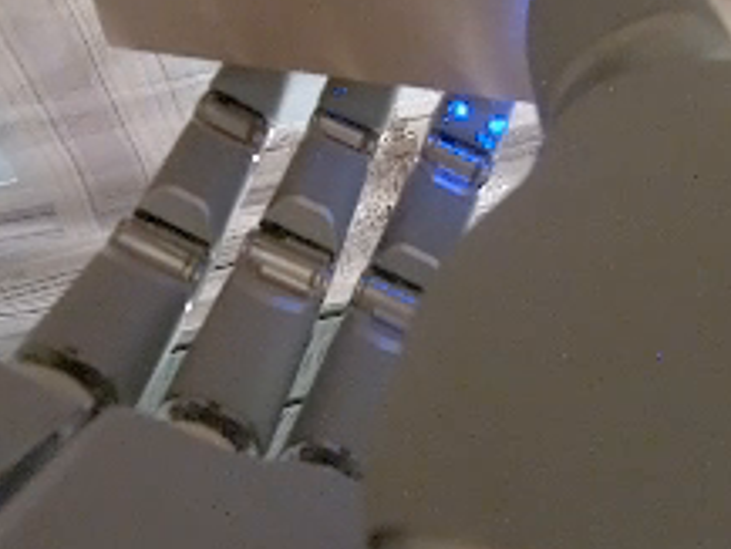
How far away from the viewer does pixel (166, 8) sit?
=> The depth is 5.5 in.
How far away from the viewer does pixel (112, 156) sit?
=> The depth is 27.9 in.
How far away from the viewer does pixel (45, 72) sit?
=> The depth is 25.0 in.
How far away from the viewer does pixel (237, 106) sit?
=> The depth is 5.4 in.
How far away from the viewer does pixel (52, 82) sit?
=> The depth is 25.3 in.
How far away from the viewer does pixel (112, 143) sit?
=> The depth is 27.5 in.
